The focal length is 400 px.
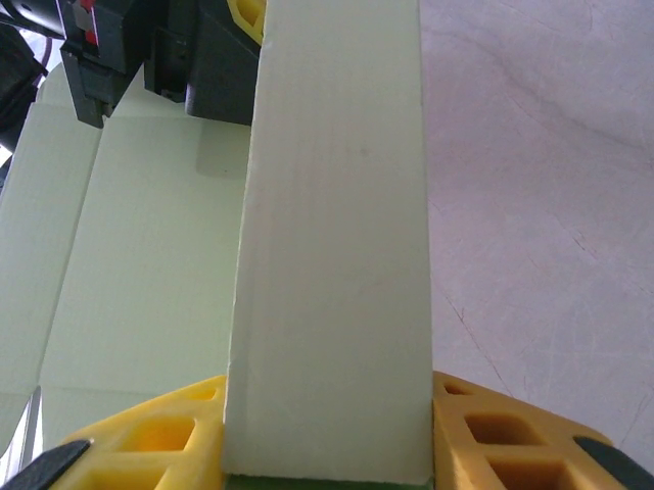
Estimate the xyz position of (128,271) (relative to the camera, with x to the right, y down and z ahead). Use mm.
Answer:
(-90, 11, 185)

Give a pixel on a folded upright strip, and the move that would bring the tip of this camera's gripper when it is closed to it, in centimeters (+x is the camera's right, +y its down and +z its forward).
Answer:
(332, 256), offset (0.0, -3.3, -1.6)

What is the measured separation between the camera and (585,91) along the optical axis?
0.271m

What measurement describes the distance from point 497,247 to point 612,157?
0.302 feet

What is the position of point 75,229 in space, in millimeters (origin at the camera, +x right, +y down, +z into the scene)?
(-118, -8, 191)

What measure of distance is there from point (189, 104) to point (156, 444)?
5.73 inches

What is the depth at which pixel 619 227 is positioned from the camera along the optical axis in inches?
8.93

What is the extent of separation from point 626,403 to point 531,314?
0.186 ft

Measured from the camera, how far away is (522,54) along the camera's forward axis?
300 millimetres

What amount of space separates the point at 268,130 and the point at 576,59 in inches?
11.72

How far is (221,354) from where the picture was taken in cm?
17.3

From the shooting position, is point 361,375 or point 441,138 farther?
point 441,138

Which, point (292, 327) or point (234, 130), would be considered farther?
point (234, 130)

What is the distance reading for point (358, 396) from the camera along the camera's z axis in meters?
0.070

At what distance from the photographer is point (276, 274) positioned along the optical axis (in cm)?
7.6

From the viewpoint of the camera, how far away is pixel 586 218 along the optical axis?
0.234 m

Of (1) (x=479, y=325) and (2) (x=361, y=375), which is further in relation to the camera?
(1) (x=479, y=325)

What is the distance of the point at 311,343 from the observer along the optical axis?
72 millimetres
